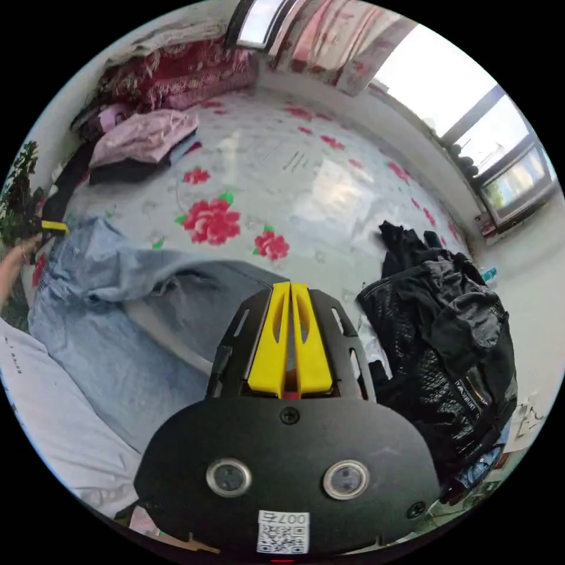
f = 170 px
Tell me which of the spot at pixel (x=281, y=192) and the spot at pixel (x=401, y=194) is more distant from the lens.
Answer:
spot at pixel (x=401, y=194)
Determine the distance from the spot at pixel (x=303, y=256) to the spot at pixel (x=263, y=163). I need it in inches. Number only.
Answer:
16.7
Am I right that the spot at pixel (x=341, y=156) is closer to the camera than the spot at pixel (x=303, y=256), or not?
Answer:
Nope
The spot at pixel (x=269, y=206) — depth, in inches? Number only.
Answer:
19.2
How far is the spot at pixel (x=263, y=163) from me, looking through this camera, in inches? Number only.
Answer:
21.2
